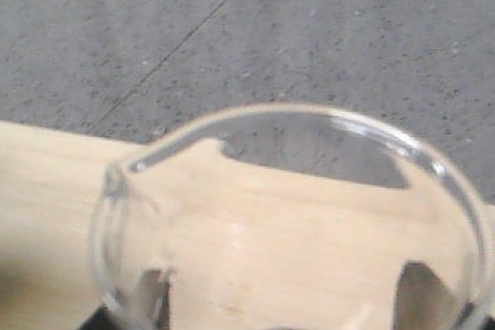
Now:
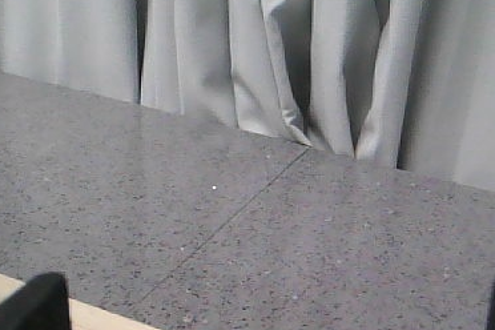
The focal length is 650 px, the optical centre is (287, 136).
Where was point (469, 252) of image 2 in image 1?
[478, 24]
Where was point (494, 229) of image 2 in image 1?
out of view
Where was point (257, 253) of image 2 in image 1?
[233, 56]
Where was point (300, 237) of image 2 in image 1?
[281, 34]
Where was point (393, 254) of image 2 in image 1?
[391, 38]
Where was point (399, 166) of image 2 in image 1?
out of view
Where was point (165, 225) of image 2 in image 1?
[123, 41]
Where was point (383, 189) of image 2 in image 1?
out of view
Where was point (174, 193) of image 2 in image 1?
[131, 8]
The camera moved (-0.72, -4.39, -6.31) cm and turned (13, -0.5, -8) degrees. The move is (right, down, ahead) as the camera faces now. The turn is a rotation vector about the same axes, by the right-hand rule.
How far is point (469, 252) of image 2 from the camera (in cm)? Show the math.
Same point in image 1: (478, 24)
Lens distortion: small
Corrected for the turn = (478, 24) rotated by (-13, 0.5, 8) degrees = (486, 200)
Parallax in y = 200 − 252 = -52 px
Pixels from centre = 200 − 136 = 64 px
Depth = (focal length × move down − pixels from centre × move ahead) / parallax = (650 × (-4.39) − 64 × (-6.31)) / (-52) = (-2853.5 − (-403.84)) / (-52) = -2449.66 / (-52) = 47.1 cm
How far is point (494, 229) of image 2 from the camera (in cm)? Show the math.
Same point in image 1: out of view, so can't triangulate
Depth by eye ≈ 51.7 cm
